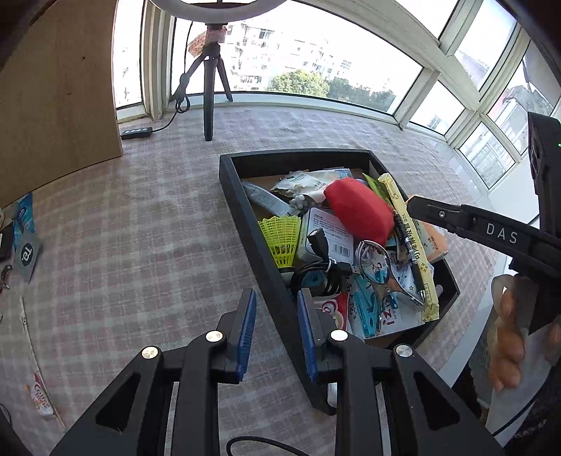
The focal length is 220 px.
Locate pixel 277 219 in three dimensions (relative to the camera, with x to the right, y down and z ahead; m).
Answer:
(0.001, -0.020, 0.237)

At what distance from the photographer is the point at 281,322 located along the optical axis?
0.700 ft

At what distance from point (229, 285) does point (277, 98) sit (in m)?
0.497

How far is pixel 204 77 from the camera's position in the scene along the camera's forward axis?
281 millimetres

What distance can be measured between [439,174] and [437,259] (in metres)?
0.569

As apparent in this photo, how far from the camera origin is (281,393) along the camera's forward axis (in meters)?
0.193

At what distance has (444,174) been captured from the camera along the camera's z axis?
63.5cm

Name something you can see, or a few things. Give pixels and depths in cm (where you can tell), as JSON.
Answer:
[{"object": "snack wrapper", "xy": [40, 400]}, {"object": "grey card", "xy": [28, 256]}, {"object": "blue packet", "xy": [25, 214]}, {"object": "yellow shuttlecock", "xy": [282, 240], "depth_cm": 24.1}, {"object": "checked cloth", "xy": [140, 228], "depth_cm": 24.5}]

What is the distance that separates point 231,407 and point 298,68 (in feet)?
2.263

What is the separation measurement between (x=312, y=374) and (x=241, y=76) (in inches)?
22.50

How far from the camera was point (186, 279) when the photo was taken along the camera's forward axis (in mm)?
232

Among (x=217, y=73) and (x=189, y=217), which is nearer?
(x=189, y=217)

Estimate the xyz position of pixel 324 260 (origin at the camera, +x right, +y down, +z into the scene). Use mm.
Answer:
(50, 24, 219)

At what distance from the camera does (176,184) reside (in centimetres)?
29.3

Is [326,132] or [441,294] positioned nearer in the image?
[441,294]

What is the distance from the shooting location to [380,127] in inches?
24.51

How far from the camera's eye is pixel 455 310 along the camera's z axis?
0.313 meters

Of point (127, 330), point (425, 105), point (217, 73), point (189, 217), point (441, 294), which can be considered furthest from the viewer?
point (425, 105)
